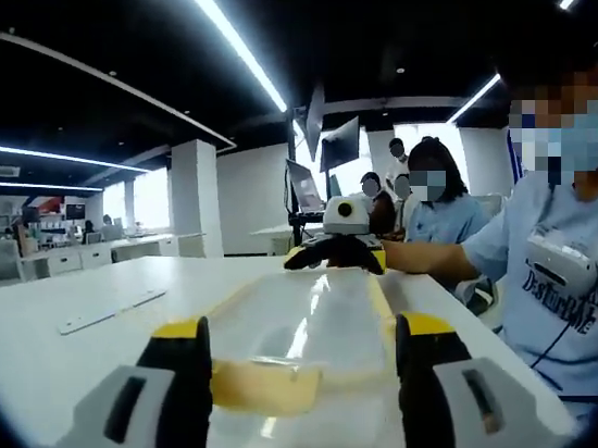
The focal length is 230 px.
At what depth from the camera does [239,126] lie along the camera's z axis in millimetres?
4190

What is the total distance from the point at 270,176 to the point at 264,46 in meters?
2.942

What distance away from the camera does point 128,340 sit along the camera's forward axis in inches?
8.60

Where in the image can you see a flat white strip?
(112, 311)

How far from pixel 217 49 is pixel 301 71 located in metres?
1.240

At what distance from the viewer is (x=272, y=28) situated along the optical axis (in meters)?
1.815

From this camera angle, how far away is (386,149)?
456.2 cm

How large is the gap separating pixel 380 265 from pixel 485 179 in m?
5.520

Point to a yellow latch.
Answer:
(266, 384)

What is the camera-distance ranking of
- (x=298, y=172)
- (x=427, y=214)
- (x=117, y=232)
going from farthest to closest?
(x=117, y=232) → (x=298, y=172) → (x=427, y=214)

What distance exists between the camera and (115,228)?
133.48 inches

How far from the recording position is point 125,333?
236 millimetres

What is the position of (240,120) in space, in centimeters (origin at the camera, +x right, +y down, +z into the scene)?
(-111.4, -196.4, 393.9)

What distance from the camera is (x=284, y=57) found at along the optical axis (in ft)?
7.729

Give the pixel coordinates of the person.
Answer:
(571,268)

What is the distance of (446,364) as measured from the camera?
5.7 cm

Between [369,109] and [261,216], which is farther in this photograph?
[261,216]

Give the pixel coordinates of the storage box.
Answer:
(310, 327)

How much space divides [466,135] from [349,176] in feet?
10.088

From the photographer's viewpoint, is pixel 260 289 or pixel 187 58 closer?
pixel 260 289

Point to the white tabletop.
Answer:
(44, 327)

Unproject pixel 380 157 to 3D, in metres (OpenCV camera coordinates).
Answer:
(1.761, -1.436, 4.597)
